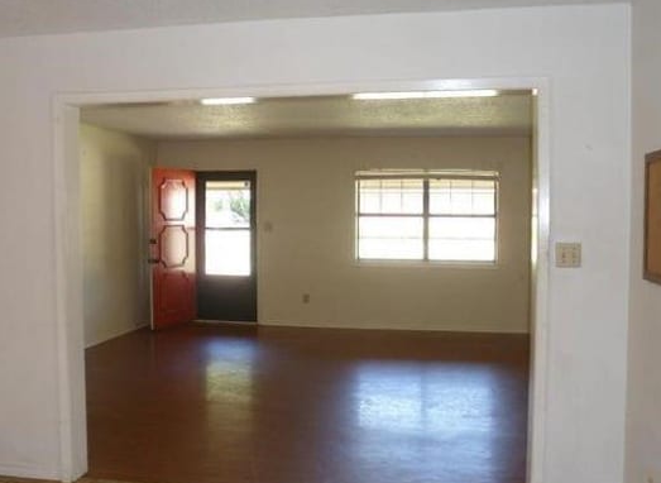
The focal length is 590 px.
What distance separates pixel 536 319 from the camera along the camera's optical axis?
266cm

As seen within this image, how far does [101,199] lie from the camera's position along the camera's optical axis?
6.51 meters

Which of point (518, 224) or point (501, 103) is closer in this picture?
point (501, 103)

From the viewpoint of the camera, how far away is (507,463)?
346 centimetres

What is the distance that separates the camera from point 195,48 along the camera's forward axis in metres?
2.83

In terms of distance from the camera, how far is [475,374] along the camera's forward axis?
5356 millimetres

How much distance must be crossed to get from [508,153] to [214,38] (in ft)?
16.3

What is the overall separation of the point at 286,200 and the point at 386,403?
3572mm

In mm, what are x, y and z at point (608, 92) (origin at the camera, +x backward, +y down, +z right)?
(-2549, -643, 1202)

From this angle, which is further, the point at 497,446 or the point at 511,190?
the point at 511,190

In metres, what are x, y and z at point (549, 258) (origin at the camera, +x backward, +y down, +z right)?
(-2.64, 0.08, 0.97)

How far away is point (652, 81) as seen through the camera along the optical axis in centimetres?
227

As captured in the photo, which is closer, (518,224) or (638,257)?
(638,257)

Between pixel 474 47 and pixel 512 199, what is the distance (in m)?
4.70

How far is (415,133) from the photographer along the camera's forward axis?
22.4ft

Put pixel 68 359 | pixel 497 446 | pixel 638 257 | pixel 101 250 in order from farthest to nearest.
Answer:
pixel 101 250 → pixel 497 446 → pixel 68 359 → pixel 638 257

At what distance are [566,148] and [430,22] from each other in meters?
0.83

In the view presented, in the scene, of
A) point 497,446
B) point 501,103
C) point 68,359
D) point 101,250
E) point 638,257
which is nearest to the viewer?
point 638,257

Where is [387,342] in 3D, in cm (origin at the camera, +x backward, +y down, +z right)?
(-664, 113, 64)

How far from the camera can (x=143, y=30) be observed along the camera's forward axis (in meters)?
2.87

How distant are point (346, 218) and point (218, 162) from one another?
72.6 inches

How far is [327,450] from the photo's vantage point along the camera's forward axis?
12.0ft

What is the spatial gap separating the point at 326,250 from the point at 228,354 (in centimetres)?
200
